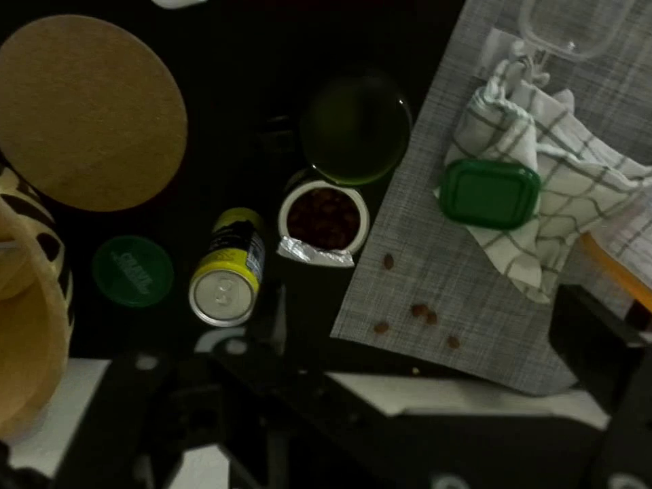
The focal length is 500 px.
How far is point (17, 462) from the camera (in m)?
0.46
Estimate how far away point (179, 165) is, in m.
0.51
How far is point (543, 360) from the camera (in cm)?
62.8
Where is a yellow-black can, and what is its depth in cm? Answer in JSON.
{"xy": [227, 277], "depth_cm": 39.4}
